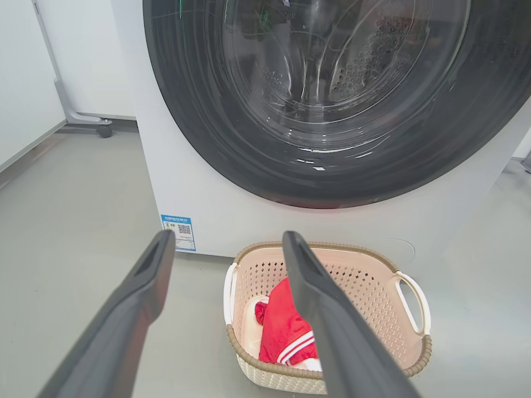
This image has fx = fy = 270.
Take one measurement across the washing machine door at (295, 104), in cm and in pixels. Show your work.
Actual size ≈ 43.1 cm
Edges: (166, 104), (523, 104)
Size in pixels = 523 − 166 = 357 px
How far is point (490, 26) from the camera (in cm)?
27.4
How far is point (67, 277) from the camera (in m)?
0.579
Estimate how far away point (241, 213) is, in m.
0.518
